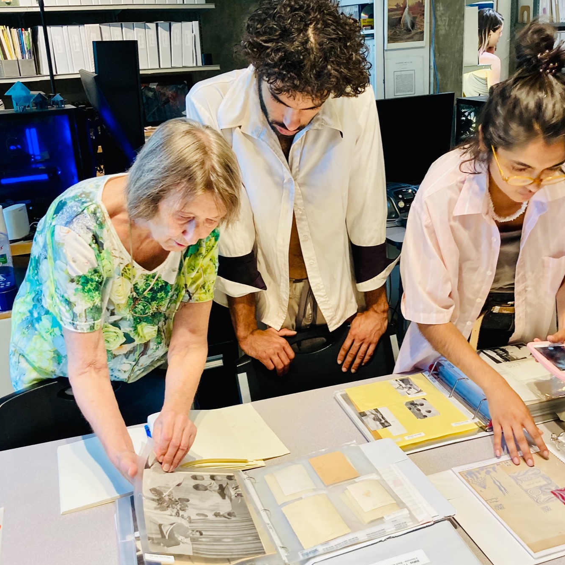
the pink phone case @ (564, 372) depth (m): 1.81
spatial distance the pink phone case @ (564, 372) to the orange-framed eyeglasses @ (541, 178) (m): 0.40
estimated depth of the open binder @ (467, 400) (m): 1.92
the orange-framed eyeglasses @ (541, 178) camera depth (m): 1.87
